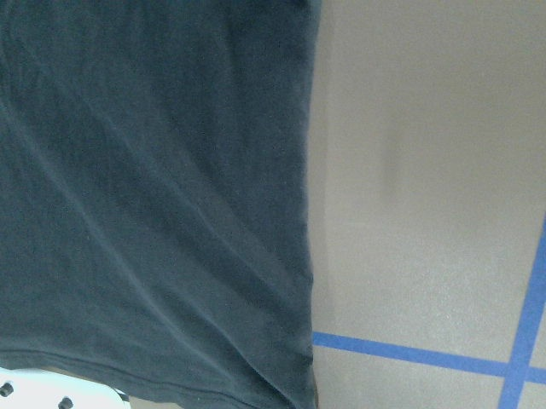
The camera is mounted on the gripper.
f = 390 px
extra depth of the spot at pixel 381,308 over the spot at pixel 360,58 (centimetres) = 3.8
the spot at pixel 103,55 camera distance (centimetres) = 22.1
3D dist the spot at pixel 360,58 to the spot at pixel 84,93 (centimetres) = 15.9
viewer distance to the spot at pixel 27,60 (centimetres) = 23.4
